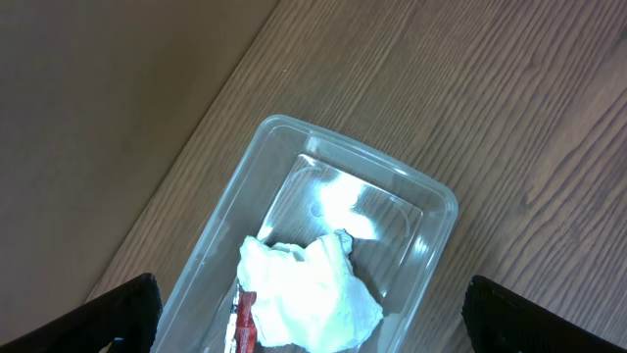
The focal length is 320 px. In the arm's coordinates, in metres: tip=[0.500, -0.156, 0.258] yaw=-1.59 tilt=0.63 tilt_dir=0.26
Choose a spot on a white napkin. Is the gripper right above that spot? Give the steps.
White napkin: pixel (316, 309)
Going straight down, the gripper lands at: (358, 248)
Gap right in the image: about -0.039 m
Gap up in the image: about -0.058 m
Image right, in the arm's axes = (cos(yaw), sin(yaw)) = (cos(-1.59), sin(-1.59)) = (-0.019, -1.000)
Image up, in the arm's axes = (-sin(yaw), cos(yaw)) = (1.000, -0.019)
Move = gap right * image right + gap up * image up = -0.039 * (-0.019, -1.000) + (-0.058) * (1.000, -0.019) = (-0.057, 0.040) m
Target = tip + move = (0.500, -0.156) + (-0.057, 0.040) = (0.443, -0.116) m
Length of the move = sqrt((-0.057)^2 + 0.040^2) = 0.070 m
Lined up (within 0.02 m)? 0.070 >= 0.02, so no
